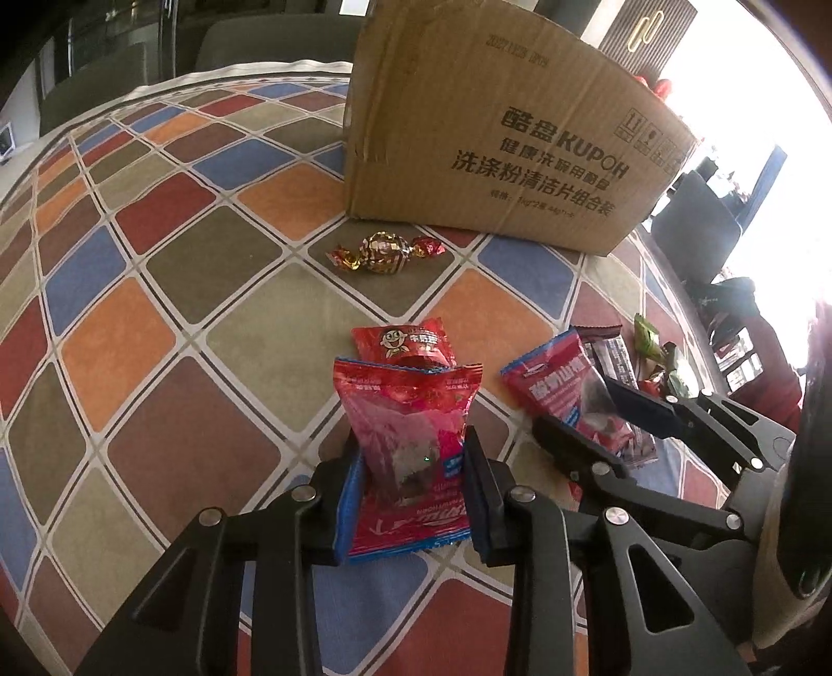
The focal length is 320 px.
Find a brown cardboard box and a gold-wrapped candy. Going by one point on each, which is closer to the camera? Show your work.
Brown cardboard box: pixel (483, 118), depth ≈ 12.3 cm
Gold-wrapped candy: pixel (382, 252), depth ≈ 15.5 cm
Compare the depths: 12.3 < 15.5
Closer: brown cardboard box
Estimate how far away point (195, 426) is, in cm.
11.1
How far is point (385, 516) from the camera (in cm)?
10.6
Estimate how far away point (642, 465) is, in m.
0.149
